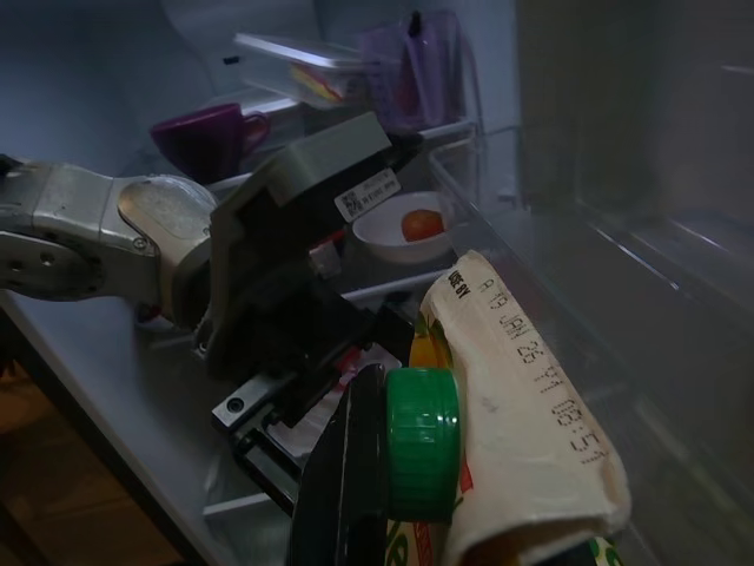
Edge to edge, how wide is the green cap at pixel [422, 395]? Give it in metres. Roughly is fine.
about 0.01 metres

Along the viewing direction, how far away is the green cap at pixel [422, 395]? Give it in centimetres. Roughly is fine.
about 8 centimetres

